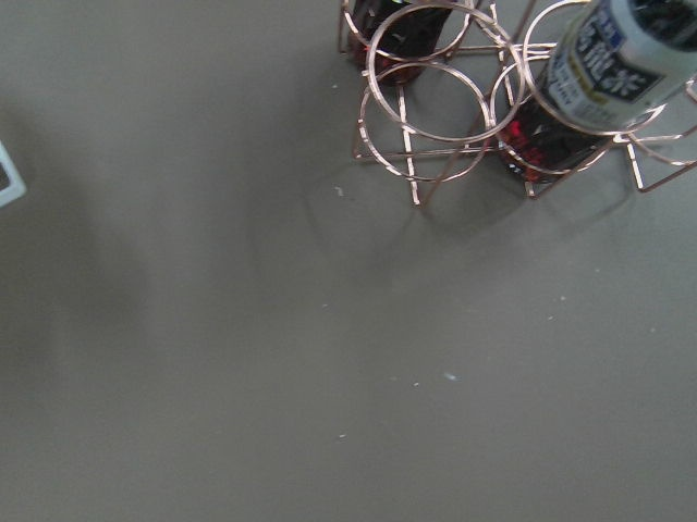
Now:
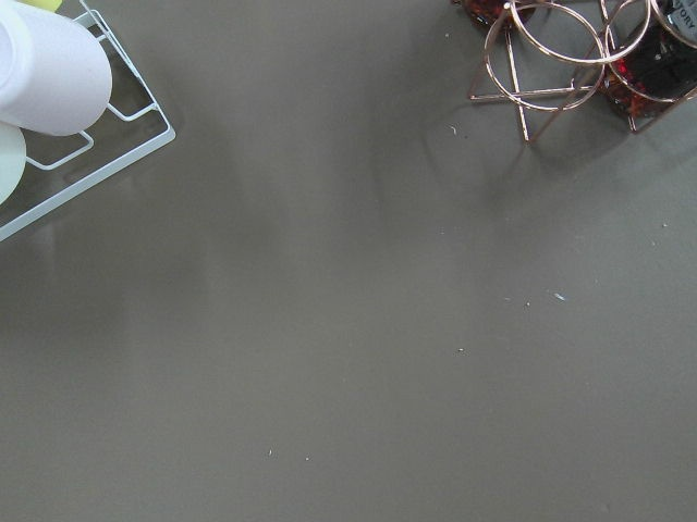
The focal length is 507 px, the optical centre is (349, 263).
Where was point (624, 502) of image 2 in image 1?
out of view
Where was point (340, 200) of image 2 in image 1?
[210, 268]
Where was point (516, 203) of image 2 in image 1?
[405, 273]
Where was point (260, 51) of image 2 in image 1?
[128, 97]
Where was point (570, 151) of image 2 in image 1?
[463, 216]
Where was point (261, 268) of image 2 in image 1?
[115, 345]
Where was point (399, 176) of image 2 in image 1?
[277, 241]
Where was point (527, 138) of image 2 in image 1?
[417, 202]
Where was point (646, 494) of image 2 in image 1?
out of view
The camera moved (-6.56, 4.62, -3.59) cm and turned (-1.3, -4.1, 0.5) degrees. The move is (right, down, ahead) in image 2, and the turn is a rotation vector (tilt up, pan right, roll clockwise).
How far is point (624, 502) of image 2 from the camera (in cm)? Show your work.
In image 1: out of view, so can't triangulate
Depth by eye ≈ 36.1 cm
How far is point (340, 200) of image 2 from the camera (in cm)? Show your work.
In image 1: (210, 268)
Lens distortion: small
With the camera's turn undone = (210, 268) rotated by (1.3, 4.1, -0.5) degrees = (248, 258)
Disparity in x = 248 - 340 = -92 px
Pixels from centre = 248 - 349 = -101 px
Depth = (focal length * move right - pixels from centre * move ahead) / disparity = (507 * (-6.56) - (-101) * (-3.59)) / (-92) = (-3325.92 - 362.59) / (-92) = -3688.51 / (-92) = 40.1 cm
